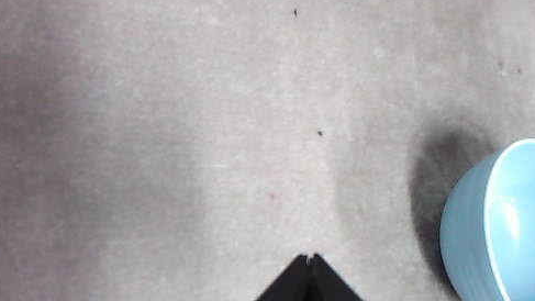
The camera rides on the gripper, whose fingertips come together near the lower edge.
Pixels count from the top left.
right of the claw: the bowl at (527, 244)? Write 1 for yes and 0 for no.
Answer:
1
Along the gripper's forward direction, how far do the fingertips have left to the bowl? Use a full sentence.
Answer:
Ignoring sideways offset, the bowl is ahead of the fingertips along the approach axis by 199 mm.
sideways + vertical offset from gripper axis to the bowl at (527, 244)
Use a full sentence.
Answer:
The sideways and vertical offset from the gripper's axis to the bowl at (527, 244) is 149 mm right and 97 mm down.
